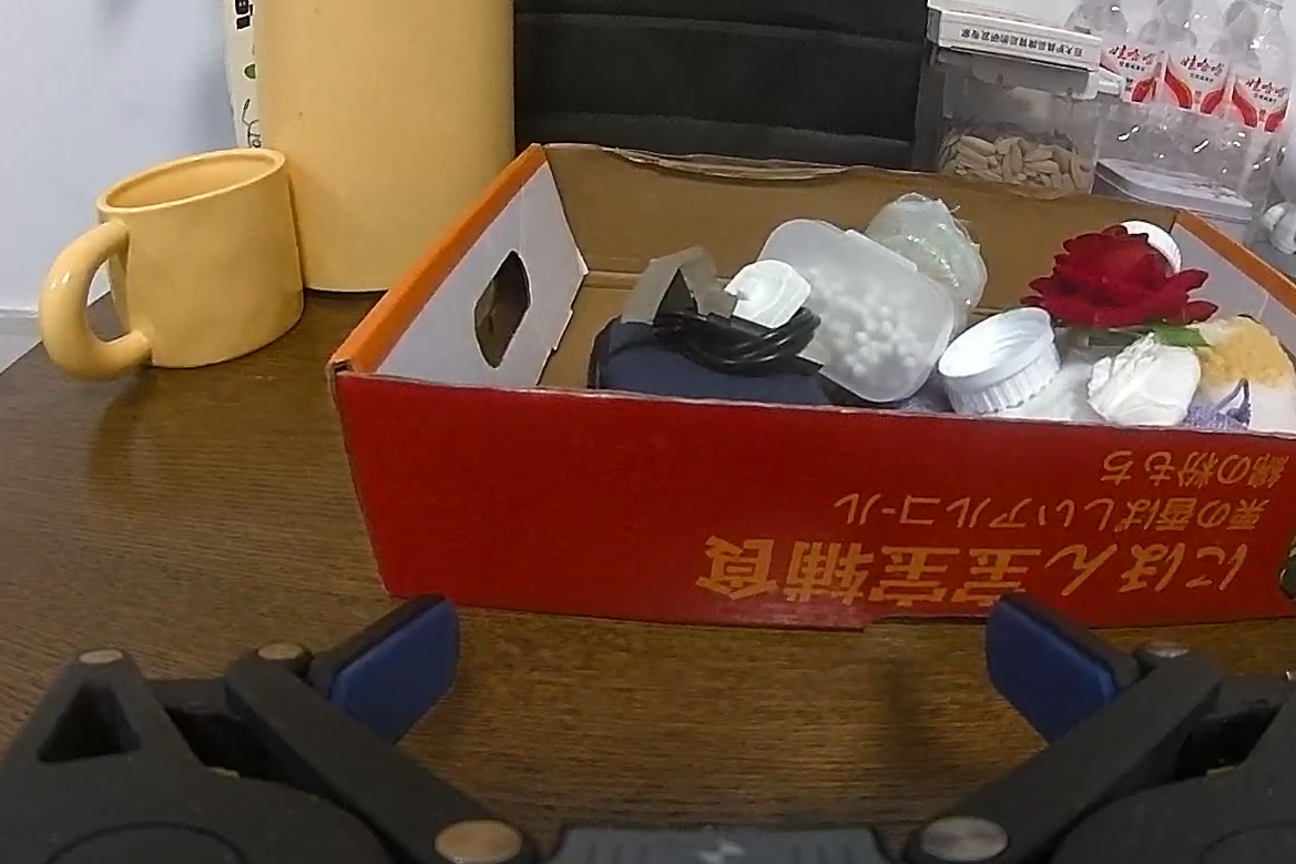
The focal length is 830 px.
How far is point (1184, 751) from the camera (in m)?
0.078
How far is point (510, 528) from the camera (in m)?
0.195
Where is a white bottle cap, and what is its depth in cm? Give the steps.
Pixel: (1003, 359)
Edge pixels: (944, 385), (1055, 341)
Size in pixels = √((1055 - 944)² + (385 - 341)²) = 119 px
Actual size ≈ 3.9 cm
Distance = focal length · actual size / size in pixels = 830 · 3.9 / 119 = 27.2 cm
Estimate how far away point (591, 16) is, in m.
0.466
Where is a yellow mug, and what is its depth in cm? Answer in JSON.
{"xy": [196, 239], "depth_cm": 29.2}
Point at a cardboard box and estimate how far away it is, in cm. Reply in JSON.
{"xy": [504, 485], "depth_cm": 18.7}
